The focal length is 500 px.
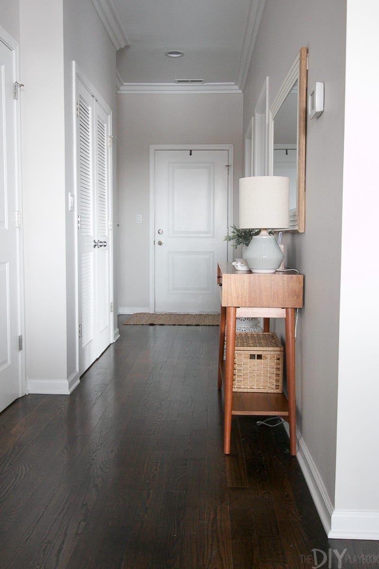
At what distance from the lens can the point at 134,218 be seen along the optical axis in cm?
639

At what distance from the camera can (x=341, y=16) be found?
164 cm

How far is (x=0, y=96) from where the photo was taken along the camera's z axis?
274cm

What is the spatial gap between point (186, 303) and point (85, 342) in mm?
2778

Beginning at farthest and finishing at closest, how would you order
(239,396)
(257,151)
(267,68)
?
(257,151) > (267,68) > (239,396)

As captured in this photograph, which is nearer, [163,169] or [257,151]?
[257,151]

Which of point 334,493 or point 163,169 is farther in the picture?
point 163,169

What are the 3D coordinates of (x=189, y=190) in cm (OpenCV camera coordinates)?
(0, -118, 631)

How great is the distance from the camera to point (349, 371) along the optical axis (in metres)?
1.62

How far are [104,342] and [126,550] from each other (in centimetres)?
291

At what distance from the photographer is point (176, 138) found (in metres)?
6.29

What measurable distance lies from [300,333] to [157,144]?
4.50 metres

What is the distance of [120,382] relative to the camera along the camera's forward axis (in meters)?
3.40

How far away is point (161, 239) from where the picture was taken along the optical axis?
20.9ft

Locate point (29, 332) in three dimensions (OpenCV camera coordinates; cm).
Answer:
(-100, 30, 315)

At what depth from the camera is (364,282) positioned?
1589 mm

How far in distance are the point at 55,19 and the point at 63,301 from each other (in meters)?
1.70

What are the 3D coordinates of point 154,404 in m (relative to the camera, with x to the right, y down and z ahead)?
(-0.20, 0.70, 2.95)

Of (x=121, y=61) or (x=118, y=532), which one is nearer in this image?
(x=118, y=532)

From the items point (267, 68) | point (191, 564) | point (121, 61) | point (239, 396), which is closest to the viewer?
point (191, 564)

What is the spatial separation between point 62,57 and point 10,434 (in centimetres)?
218

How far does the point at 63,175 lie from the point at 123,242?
3.33m

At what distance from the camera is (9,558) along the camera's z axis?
4.94 feet
